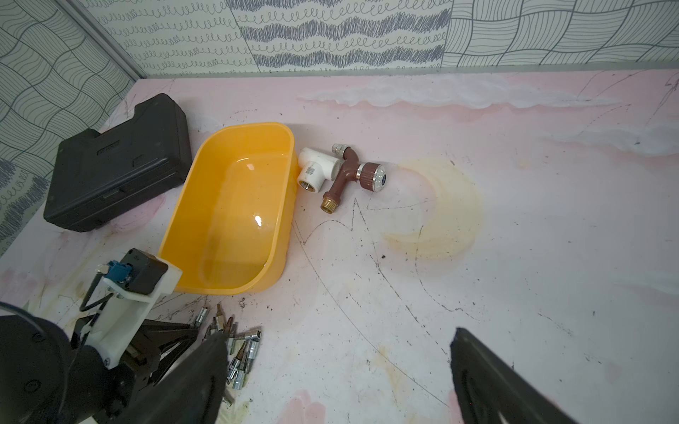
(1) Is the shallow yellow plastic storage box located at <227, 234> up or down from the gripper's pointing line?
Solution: It's down in the gripper's frame.
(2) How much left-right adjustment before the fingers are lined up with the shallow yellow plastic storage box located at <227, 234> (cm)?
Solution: That's 17.5 cm left.
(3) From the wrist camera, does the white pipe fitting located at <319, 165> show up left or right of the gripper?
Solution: From what I can see, left.
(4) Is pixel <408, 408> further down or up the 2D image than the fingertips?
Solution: Pixel <408, 408> is further down in the 2D image.
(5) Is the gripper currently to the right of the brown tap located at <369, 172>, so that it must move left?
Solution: nope
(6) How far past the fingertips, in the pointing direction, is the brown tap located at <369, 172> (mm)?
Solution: Roughly 258 mm.
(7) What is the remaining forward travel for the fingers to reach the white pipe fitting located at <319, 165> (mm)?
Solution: Looks like 287 mm.
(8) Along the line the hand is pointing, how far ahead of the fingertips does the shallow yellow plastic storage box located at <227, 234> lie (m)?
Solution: 0.255 m ahead.
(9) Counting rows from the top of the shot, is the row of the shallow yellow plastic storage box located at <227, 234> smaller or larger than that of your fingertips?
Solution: The row number is smaller for the shallow yellow plastic storage box located at <227, 234>.
